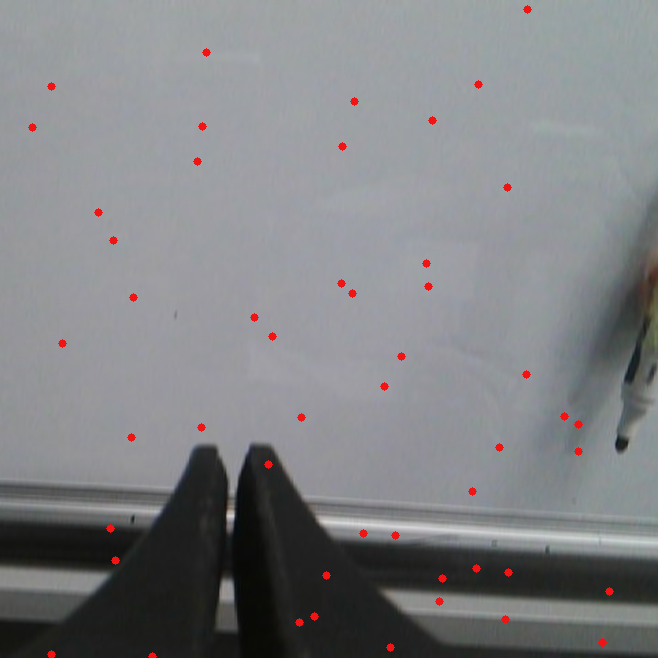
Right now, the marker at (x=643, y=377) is 218 mm from the gripper tips.
